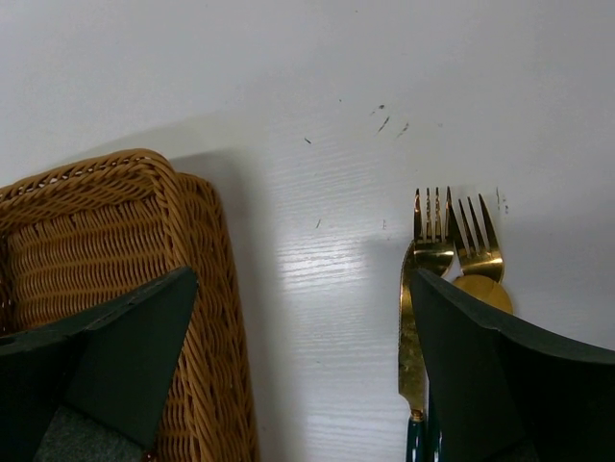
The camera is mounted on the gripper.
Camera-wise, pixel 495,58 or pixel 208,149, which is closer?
pixel 495,58
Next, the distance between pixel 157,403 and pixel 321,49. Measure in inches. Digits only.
9.5
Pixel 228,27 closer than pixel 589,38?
No.
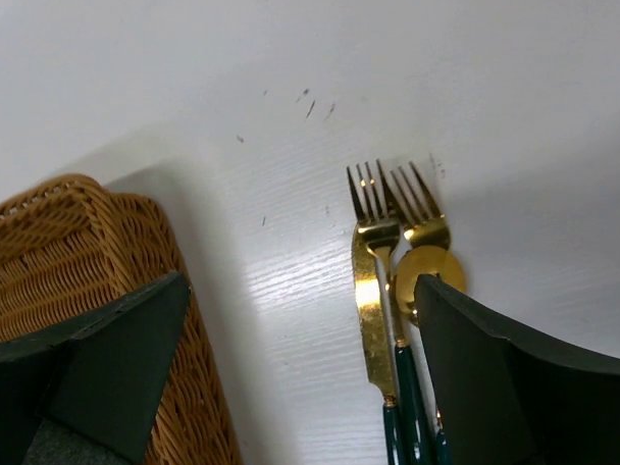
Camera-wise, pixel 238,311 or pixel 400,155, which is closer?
pixel 400,155
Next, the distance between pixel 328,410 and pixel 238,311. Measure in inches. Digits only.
3.6
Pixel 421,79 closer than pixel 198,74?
Yes.
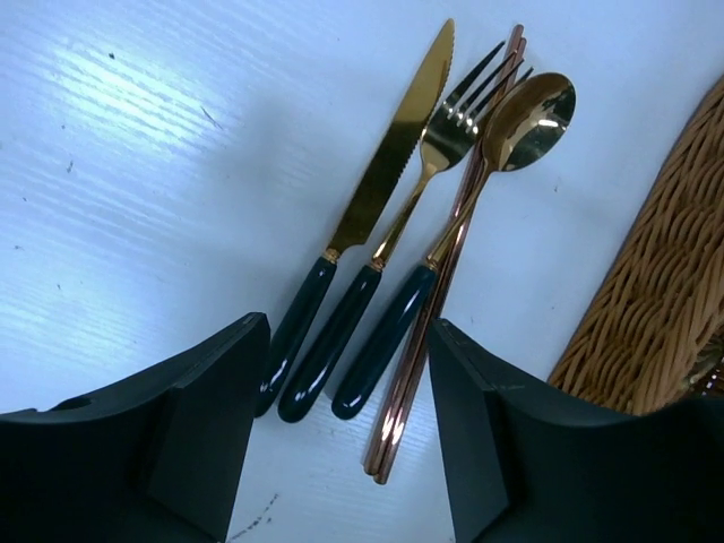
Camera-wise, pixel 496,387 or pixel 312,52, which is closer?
pixel 496,387
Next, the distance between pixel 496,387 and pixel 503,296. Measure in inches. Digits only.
6.0
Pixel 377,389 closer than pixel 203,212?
No.
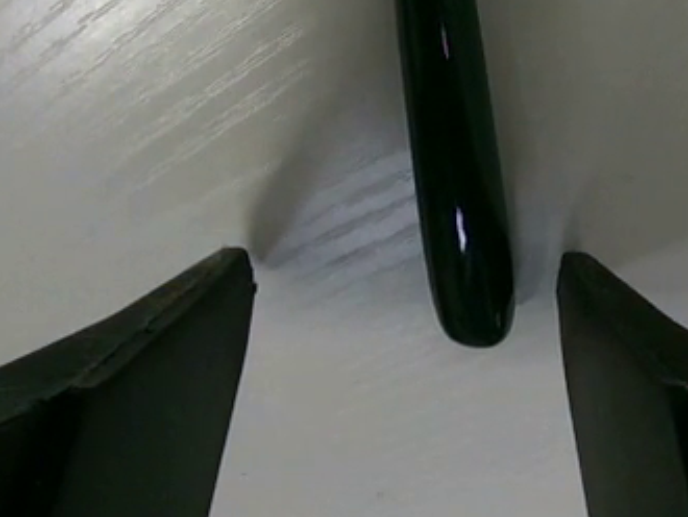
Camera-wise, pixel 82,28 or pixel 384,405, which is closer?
pixel 82,28
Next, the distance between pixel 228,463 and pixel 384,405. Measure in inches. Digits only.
1.7
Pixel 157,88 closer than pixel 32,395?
No.
